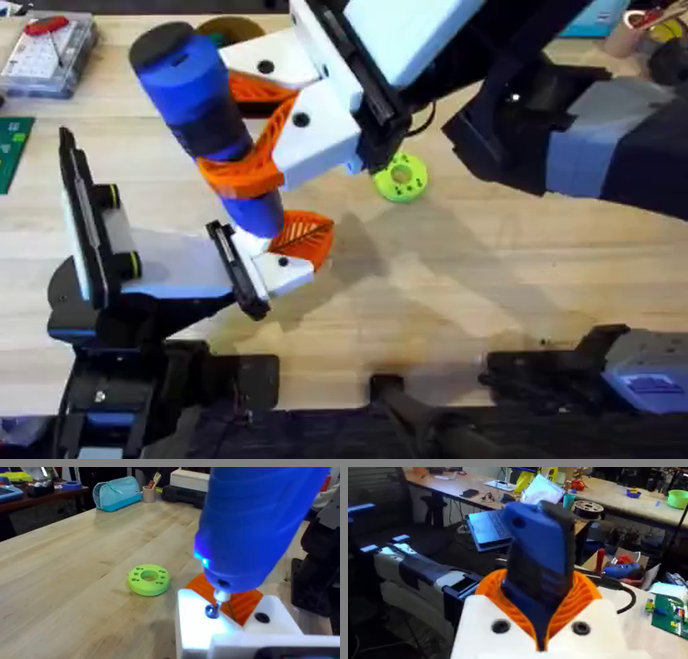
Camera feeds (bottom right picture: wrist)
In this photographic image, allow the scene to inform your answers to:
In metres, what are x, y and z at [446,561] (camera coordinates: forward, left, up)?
(2.518, 0.692, 0.011)

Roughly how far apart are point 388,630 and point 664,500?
253.6cm

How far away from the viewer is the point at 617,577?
96.0 cm

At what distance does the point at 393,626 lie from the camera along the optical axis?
5.629 ft

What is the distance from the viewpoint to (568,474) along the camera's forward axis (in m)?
2.267

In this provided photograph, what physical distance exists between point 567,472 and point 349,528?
5.626ft

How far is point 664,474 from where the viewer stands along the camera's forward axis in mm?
4480

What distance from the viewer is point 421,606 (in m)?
0.460

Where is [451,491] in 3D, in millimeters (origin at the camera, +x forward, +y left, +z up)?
(1831, 473, 514)

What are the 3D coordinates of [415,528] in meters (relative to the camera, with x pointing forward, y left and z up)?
(2.021, 0.802, 0.274)

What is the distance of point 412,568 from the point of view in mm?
441

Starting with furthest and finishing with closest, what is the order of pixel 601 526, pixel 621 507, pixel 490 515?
pixel 601 526, pixel 621 507, pixel 490 515

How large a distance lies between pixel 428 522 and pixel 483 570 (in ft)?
2.149

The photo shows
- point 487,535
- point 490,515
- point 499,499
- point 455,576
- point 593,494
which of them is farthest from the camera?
point 593,494

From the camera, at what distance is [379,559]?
475 mm

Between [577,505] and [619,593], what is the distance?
3.328 ft

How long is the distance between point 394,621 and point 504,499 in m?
1.117

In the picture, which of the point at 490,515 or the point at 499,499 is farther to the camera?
the point at 499,499

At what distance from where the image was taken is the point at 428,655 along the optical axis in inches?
60.98

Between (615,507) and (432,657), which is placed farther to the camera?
(615,507)

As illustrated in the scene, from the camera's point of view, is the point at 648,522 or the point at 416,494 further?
the point at 416,494

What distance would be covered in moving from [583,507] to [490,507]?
1.994ft

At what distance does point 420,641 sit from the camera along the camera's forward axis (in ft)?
5.348
